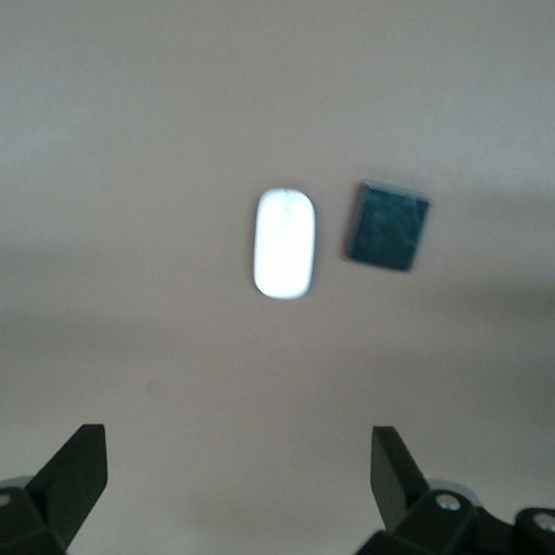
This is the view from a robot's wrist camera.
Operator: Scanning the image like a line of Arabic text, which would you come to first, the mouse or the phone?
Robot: the phone
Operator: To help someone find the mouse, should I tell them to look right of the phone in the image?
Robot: no
